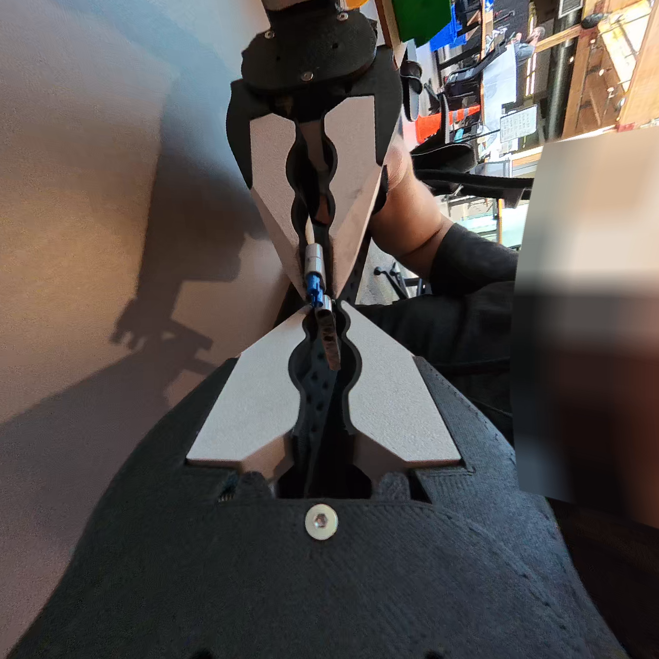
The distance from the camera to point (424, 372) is 9 centimetres.
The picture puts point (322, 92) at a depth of 14 centimetres.
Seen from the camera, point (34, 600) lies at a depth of 12 centimetres.
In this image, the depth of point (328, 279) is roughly 12 centimetres.
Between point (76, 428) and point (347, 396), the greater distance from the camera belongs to point (76, 428).
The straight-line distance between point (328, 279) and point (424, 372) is 6 centimetres.
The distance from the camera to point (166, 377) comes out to 17 centimetres.
